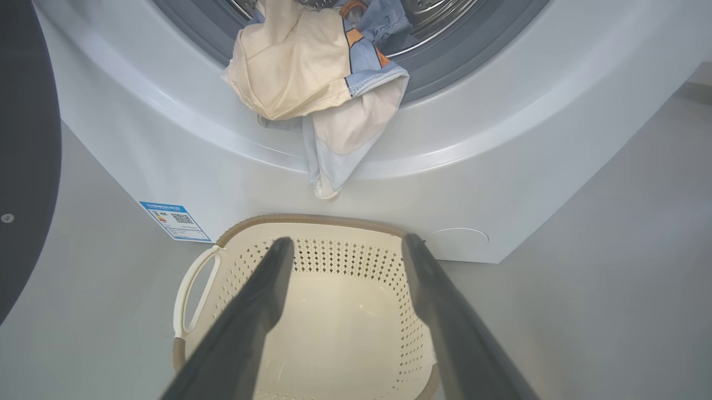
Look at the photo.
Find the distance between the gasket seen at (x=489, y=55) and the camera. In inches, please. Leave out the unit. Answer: 8.3
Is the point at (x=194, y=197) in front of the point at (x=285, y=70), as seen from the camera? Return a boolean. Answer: False
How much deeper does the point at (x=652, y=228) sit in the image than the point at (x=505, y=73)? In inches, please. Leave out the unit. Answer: 12.8
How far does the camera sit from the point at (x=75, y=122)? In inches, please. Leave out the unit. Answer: 10.6
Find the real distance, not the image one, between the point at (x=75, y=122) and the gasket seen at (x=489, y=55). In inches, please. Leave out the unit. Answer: 15.6
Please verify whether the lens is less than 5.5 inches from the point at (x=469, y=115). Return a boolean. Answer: False
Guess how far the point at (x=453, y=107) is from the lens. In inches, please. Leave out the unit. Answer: 9.9
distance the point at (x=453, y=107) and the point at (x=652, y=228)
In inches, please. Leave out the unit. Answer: 24.6
